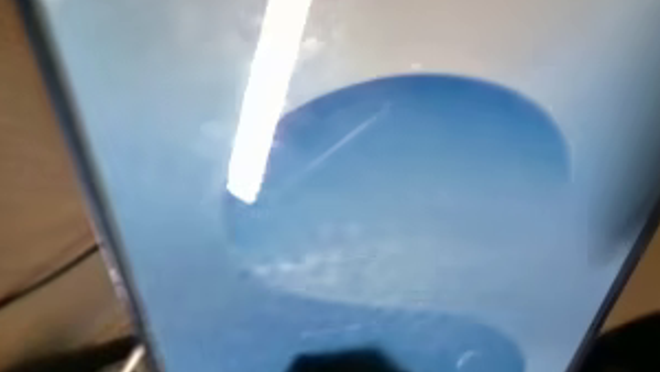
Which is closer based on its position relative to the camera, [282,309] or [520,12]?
[520,12]

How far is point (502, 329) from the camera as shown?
114 millimetres

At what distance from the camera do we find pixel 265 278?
0.323 feet

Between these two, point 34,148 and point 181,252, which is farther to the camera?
point 34,148

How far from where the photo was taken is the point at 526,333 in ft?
0.38

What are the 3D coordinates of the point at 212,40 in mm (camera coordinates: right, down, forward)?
(-11, -14, 68)

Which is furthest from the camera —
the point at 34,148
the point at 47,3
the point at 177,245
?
the point at 34,148

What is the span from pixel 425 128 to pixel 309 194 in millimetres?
16

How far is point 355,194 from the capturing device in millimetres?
87

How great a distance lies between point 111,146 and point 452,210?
42mm

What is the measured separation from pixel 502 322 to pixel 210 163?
0.185 ft

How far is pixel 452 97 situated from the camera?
0.08m

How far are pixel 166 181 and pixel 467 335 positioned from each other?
57 mm

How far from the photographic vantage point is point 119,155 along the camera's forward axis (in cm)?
7.8

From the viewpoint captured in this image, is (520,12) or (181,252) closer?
(520,12)

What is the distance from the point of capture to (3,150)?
11.90 inches

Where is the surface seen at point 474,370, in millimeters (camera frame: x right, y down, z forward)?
(24, 31, 123)

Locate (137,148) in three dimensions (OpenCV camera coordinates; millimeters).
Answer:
(-21, -4, 78)

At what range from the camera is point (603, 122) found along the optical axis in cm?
8.2

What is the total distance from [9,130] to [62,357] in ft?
1.17

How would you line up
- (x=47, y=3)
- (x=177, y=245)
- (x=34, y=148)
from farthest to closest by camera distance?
(x=34, y=148) > (x=177, y=245) > (x=47, y=3)

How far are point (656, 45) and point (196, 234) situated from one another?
5.7 centimetres

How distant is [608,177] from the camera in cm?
8.9
